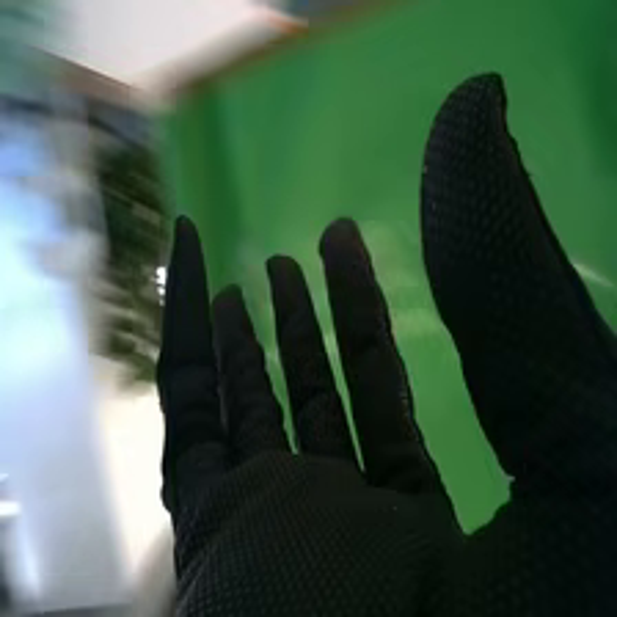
Range to the spot at pixel [50, 535]? Give it in metres. Format: JSON
Answer: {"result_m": 2.61}
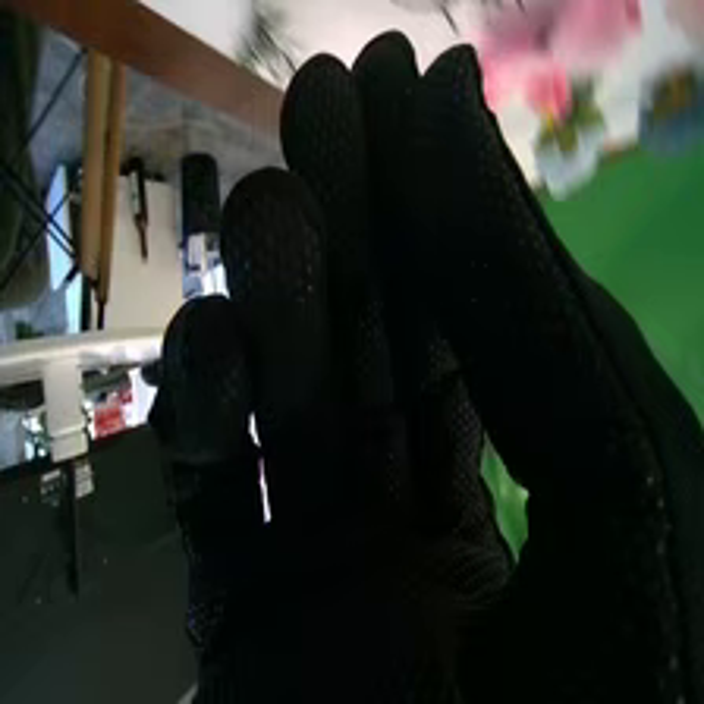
Range to the spot at pixel [102, 636]? Give it in metres. Format: JSON
Answer: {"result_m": 0.66}
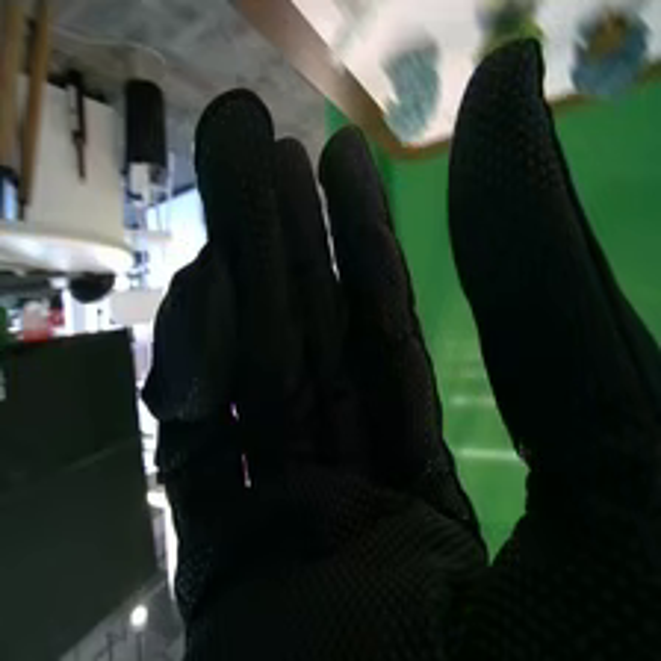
Range to the spot at pixel [104, 355]? Give it in metres. Format: JSON
Answer: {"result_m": 0.75}
